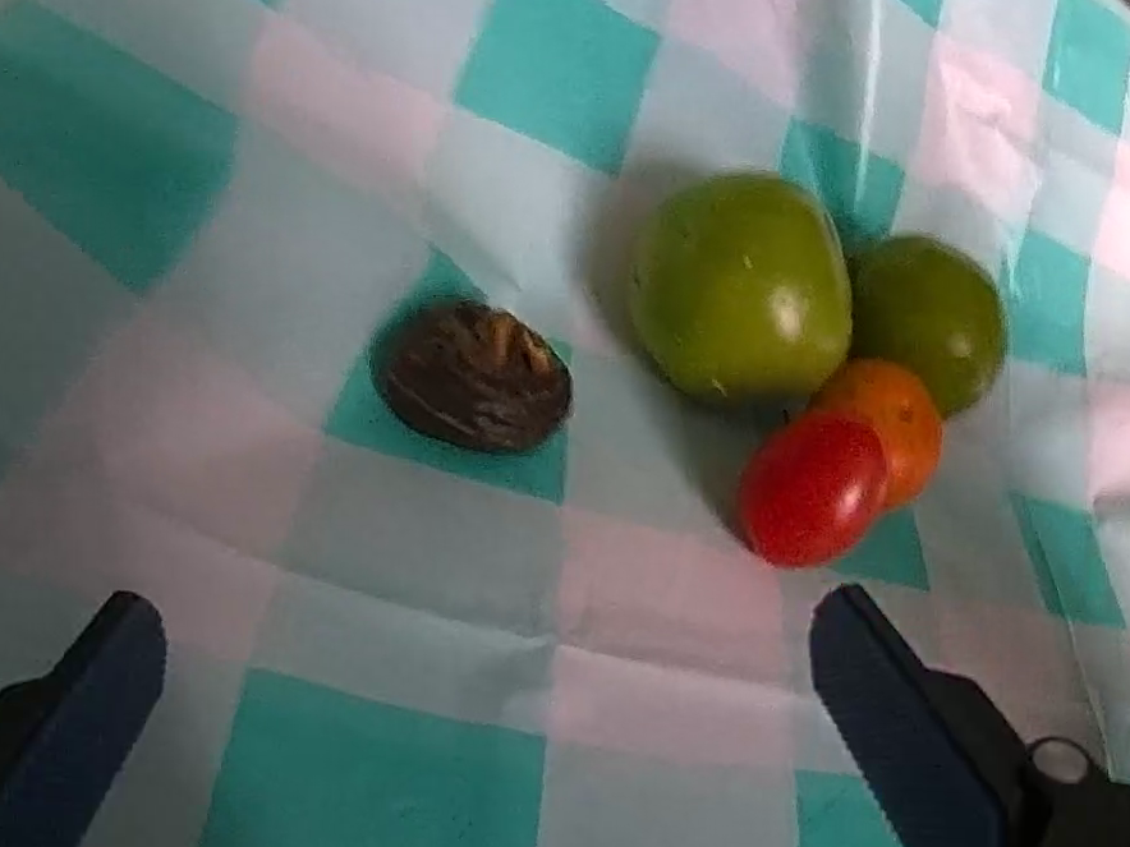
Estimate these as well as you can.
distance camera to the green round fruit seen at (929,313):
207 mm
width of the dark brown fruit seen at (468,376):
44 mm
